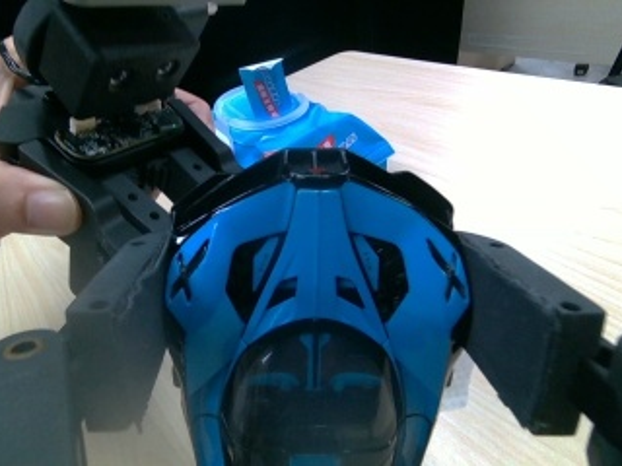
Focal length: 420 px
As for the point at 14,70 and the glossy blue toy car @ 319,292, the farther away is the point at 14,70.
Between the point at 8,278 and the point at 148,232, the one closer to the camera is the point at 148,232.
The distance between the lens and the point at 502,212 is 13.0 inches.
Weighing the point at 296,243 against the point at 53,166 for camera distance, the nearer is the point at 296,243.
